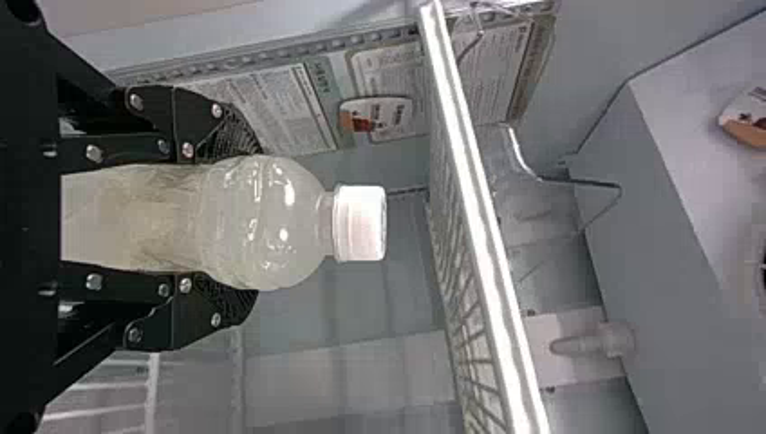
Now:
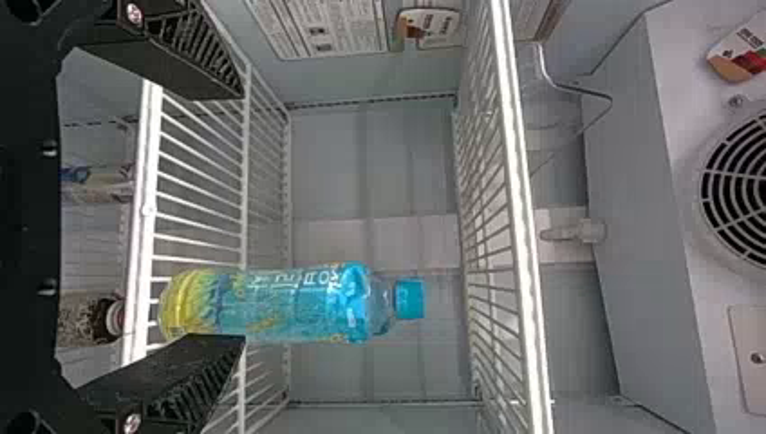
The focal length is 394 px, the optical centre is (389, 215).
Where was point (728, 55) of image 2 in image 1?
[747, 118]
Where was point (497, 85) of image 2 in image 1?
[458, 189]
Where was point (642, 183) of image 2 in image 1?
[671, 280]
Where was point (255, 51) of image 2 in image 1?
hidden
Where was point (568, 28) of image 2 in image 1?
[542, 104]
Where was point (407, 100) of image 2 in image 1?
hidden
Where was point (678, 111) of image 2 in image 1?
[700, 189]
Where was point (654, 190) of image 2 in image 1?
[692, 290]
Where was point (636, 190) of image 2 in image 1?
[666, 289]
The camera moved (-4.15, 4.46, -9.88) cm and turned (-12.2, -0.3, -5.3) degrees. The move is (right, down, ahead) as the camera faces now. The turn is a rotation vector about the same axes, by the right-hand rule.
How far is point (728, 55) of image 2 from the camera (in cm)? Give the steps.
Match in image 1: (747, 118)
Lens distortion: small
With the camera's turn undone = (747, 118) rotated by (12.2, 0.3, 5.3) degrees = (788, 60)
Parallax in x = 788 - 728 = 60 px
Pixels from centre = 788 - 389 = 399 px
Depth = (focal length * move right - pixels from centre * move ahead) / parallax = (394 * (-4.15) - 399 * (-9.88)) / 60 = (-1635.1 - (-3942.12)) / 60 = 2307.02 / 60 = 38.5 cm
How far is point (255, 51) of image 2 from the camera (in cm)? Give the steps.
Match in image 1: hidden, so can't triangulate
Estimated depth ≈ 49.2 cm
